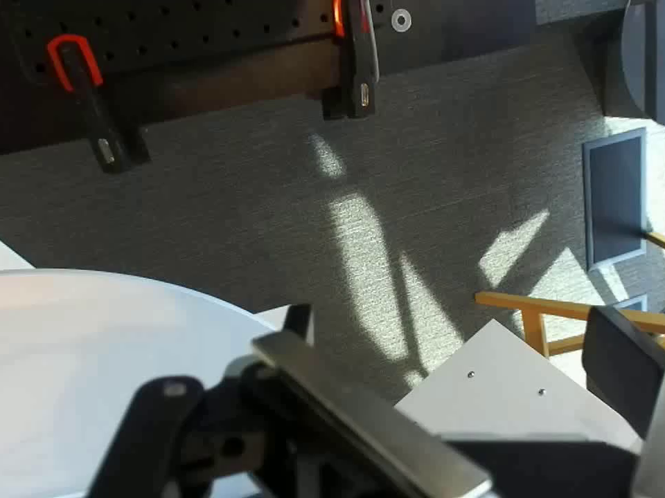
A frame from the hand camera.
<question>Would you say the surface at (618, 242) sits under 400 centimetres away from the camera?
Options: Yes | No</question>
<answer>Yes</answer>
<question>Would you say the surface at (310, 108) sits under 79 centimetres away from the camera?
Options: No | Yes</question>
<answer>No</answer>
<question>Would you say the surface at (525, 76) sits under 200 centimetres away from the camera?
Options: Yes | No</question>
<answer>Yes</answer>
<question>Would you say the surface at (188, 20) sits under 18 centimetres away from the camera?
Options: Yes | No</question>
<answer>No</answer>
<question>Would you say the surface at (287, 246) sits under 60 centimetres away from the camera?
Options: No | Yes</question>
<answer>No</answer>
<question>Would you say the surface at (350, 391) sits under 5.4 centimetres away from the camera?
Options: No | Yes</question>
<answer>No</answer>
